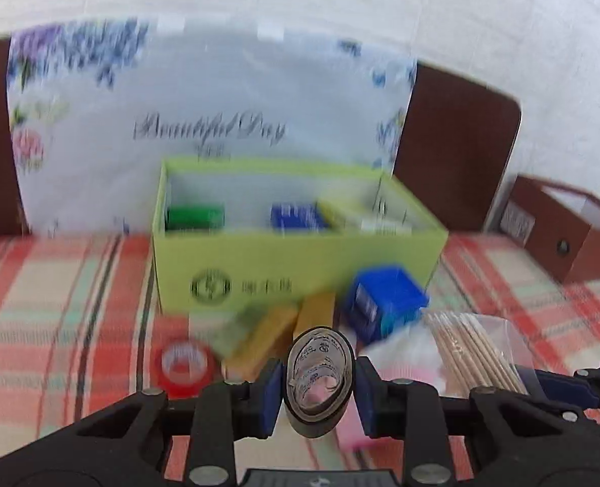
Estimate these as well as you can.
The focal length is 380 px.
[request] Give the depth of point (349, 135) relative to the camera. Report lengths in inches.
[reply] 17.4
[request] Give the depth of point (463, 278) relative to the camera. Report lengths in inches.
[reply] 17.7
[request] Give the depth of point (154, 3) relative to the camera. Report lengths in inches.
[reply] 12.7
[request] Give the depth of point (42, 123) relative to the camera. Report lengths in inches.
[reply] 13.0
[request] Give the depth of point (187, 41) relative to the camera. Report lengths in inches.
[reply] 13.3
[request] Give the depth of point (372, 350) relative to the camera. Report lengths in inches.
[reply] 11.6
